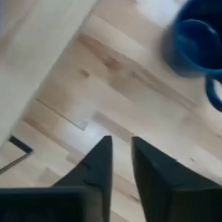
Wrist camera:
forward reach from the fingertips to the dark navy mug at (210, 37) (cm): 26
side offset from the fingertips to the dark navy mug at (210, 37) (cm): right: 16
vertical error from the gripper axis to the dark navy mug at (210, 37), wrist view (cm): up: 5
